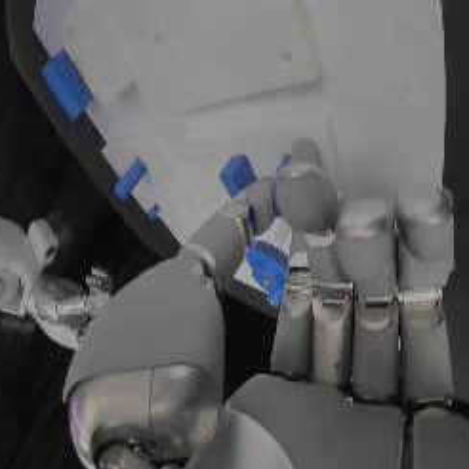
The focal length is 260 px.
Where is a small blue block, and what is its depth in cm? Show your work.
Position in the image: (237, 172)
Opposite edges: (224, 185), (251, 164)
Span in the image = √((251 − 224)² + (185 − 164)²) = 34 px
Real span ≈ 2.0 cm
Distance from the camera = focal length × real span / span in the image = 260 × 2.0 / 34 = 15.3 cm
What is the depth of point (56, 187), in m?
0.948
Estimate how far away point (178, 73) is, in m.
0.141
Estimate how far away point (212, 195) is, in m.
0.237
